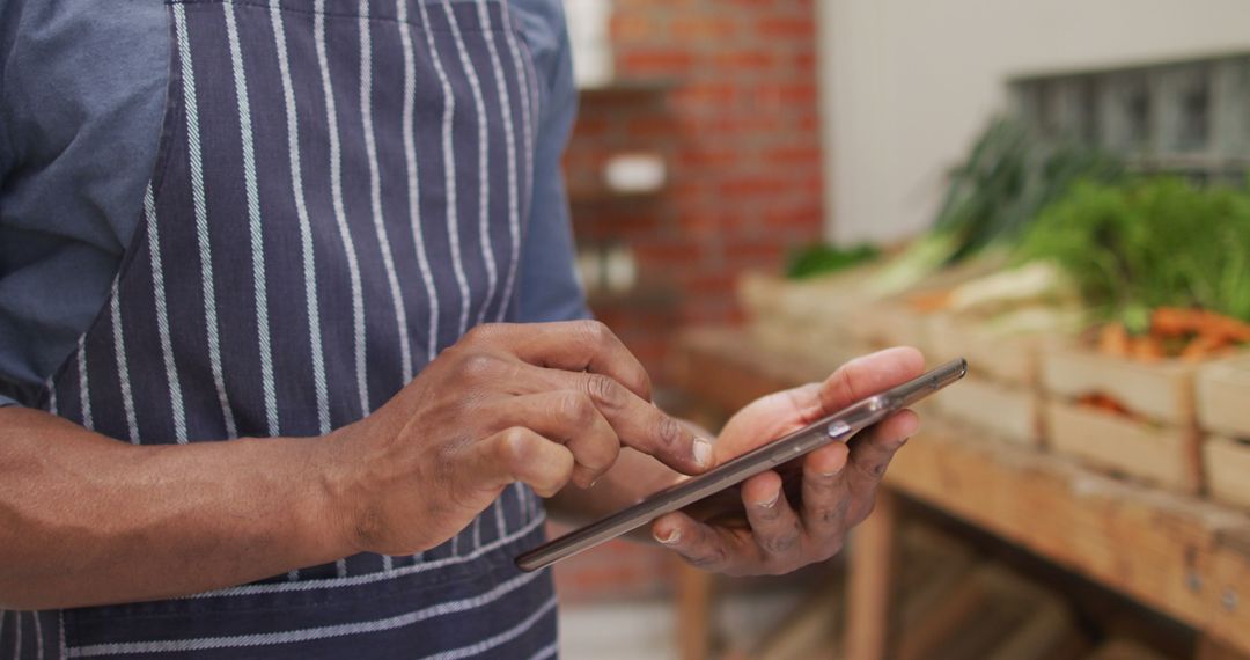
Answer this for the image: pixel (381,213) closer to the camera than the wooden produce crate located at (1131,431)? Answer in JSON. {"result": true}
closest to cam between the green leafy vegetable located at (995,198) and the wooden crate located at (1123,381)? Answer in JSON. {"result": "wooden crate"}
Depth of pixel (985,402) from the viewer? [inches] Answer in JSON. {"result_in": 126}
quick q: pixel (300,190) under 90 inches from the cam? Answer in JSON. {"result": true}
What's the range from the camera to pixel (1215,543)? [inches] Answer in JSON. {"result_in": 100}
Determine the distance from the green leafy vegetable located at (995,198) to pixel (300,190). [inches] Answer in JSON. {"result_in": 93}
